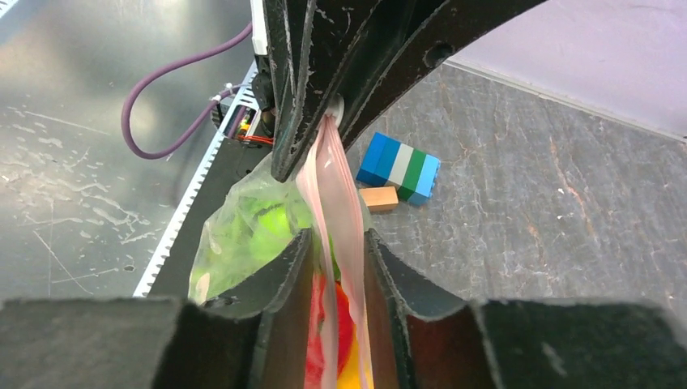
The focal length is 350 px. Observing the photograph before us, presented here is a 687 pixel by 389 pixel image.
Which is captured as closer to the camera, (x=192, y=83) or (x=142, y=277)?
(x=142, y=277)

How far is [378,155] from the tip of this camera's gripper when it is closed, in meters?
0.33

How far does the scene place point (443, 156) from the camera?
1.722 feet

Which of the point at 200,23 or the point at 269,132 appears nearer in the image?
the point at 269,132

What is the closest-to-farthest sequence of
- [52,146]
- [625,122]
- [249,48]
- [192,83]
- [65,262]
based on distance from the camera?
1. [65,262]
2. [52,146]
3. [192,83]
4. [249,48]
5. [625,122]

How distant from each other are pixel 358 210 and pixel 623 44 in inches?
27.35

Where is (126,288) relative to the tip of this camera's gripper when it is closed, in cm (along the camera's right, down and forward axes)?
(-23.0, 8.3, 22.5)

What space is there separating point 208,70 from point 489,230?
1.520 feet

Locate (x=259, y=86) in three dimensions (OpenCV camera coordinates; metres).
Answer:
(-0.089, -0.118, 0.377)

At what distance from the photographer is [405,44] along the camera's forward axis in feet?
0.34

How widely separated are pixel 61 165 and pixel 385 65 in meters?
0.46

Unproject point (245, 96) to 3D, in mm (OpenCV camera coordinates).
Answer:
(-139, -142, 503)

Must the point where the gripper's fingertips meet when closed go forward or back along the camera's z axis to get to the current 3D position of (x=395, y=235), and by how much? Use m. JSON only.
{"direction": "forward", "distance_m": 0.309}

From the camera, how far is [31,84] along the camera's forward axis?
0.45 m

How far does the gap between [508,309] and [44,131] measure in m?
0.56

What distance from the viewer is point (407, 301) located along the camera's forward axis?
0.242ft

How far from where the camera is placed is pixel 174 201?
42.2cm

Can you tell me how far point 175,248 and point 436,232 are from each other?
32.6 centimetres

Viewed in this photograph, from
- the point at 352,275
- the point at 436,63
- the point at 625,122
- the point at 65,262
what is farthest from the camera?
the point at 625,122

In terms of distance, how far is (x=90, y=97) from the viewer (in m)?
0.46

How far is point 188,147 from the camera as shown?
1.488 feet

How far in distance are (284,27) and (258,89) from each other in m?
0.26

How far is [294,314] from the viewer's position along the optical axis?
0.09 m

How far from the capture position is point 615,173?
1.884 feet

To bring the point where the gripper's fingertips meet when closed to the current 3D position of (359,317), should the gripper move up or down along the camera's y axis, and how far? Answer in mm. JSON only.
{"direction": "down", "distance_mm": 34}

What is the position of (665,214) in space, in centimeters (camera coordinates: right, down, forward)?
(52.0, 3.0, 55.8)

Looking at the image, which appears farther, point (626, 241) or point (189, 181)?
point (626, 241)
